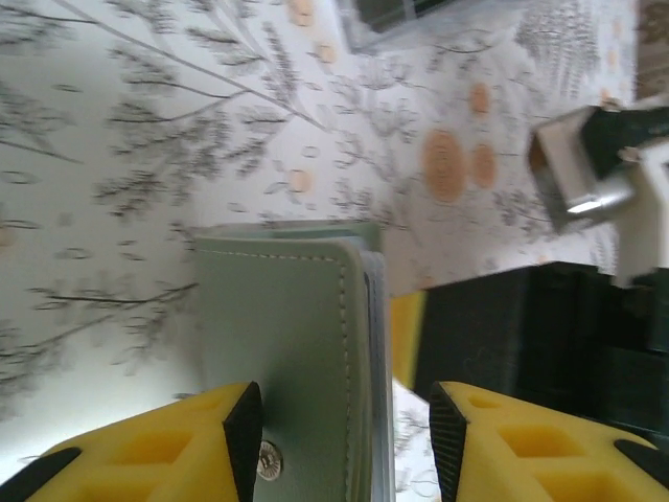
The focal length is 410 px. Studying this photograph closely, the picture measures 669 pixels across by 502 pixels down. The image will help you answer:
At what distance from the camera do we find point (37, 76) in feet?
0.346

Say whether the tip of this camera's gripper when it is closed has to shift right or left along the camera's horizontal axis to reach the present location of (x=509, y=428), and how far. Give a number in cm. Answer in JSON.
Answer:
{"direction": "right", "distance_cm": 2.8}

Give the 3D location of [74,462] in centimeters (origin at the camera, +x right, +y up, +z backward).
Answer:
(-3.9, -3.1, -6.0)

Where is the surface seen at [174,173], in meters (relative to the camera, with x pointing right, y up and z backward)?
(-0.052, 0.025, -0.129)

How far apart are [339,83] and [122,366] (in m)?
0.134

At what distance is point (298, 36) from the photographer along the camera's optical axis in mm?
158

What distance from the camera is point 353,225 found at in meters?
0.179

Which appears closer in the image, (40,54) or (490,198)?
(40,54)

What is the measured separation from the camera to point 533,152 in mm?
168

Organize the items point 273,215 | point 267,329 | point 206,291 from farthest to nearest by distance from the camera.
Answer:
1. point 273,215
2. point 206,291
3. point 267,329

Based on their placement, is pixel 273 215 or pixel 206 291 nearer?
pixel 206 291

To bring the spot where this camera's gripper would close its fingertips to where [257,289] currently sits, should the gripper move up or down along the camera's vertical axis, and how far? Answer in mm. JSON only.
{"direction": "up", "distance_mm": 25}

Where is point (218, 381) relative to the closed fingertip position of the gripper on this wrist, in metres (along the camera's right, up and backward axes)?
(-0.039, -0.006, -0.032)

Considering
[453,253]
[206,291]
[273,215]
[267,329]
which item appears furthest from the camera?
[453,253]

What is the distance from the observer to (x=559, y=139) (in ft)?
0.497

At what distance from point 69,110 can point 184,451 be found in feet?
0.321

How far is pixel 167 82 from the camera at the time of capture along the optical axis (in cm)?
12.7

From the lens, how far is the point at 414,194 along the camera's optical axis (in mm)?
205

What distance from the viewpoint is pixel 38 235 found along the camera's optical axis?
0.107 m

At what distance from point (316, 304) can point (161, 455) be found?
0.128 feet

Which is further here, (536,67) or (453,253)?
(536,67)

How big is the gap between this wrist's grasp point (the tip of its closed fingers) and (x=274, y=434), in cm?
2.1

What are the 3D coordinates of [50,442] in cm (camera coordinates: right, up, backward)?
(-7.8, -5.2, -11.0)

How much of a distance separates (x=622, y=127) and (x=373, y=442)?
0.134 m

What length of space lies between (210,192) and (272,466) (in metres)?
0.086

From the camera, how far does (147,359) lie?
126 mm
